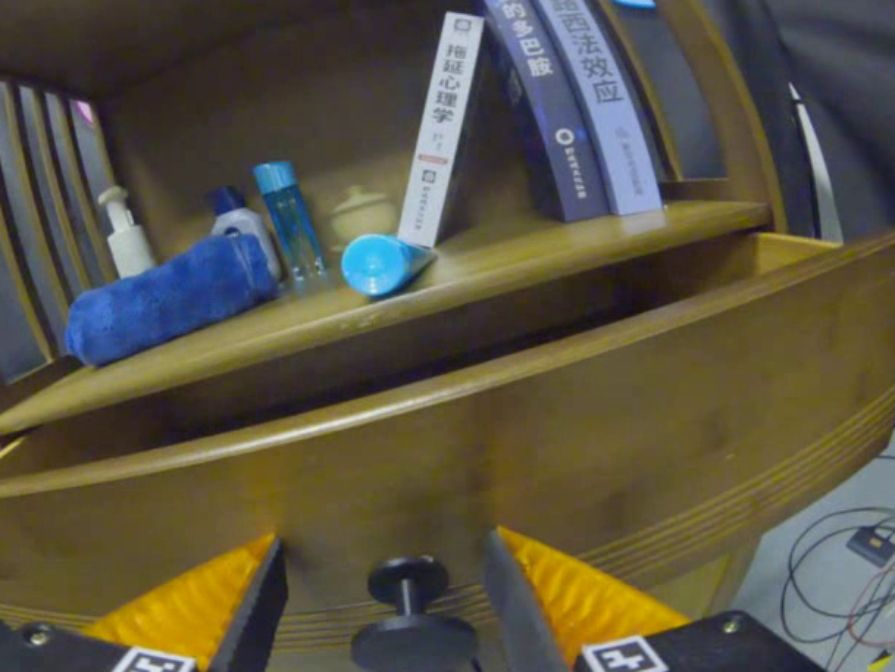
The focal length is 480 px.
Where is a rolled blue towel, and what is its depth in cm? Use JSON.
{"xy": [168, 299], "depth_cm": 32.7}
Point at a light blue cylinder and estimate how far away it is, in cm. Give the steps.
Pixel: (382, 262)
Edge pixels: (341, 253), (416, 280)
Size in the image = √((416 - 341)² + (280 - 253)²) = 80 px
Actual size ≈ 4.0 cm
Distance = focal length × actual size / size in the image = 480 × 4.0 / 80 = 24.0 cm
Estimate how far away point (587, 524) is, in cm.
14.7
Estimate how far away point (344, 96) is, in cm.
49.8
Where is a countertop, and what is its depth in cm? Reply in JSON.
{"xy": [550, 250], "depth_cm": 24.2}
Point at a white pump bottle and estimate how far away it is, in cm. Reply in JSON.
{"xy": [124, 234], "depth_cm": 45.8}
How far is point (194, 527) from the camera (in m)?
0.14
